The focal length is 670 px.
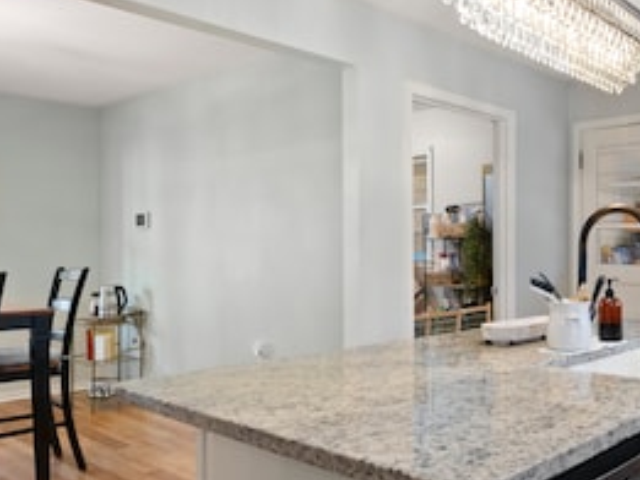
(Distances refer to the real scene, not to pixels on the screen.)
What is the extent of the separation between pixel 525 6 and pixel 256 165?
9.85 ft

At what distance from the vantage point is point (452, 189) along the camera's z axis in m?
5.65

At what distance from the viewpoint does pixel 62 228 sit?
6.08 meters

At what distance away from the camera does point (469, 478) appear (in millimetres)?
780

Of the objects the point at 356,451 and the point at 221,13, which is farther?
the point at 221,13

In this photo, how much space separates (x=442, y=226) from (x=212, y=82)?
212 cm

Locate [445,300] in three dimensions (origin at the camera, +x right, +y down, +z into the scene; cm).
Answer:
(108, 51, 554)

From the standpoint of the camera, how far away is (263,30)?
301 cm

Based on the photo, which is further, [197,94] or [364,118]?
[197,94]

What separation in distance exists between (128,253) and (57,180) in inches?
33.3

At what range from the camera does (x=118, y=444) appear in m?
4.23

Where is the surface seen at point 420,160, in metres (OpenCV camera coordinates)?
(0.95, -0.72, 6.02)

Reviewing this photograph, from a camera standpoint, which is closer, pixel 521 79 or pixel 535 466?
pixel 535 466

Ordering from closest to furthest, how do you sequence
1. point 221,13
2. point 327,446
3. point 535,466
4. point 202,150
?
point 535,466 < point 327,446 < point 221,13 < point 202,150

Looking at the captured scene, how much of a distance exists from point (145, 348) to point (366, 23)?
3334mm

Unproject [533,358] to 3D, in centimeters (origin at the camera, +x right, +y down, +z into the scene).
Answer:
(57, 32, 169)

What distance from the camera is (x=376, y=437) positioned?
1007mm

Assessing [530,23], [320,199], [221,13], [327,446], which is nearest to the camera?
[327,446]

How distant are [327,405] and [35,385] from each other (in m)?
2.57

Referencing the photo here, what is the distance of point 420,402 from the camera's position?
1241 mm

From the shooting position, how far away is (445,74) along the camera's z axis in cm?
377

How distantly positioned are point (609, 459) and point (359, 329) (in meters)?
2.31

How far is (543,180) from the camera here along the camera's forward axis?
4407mm
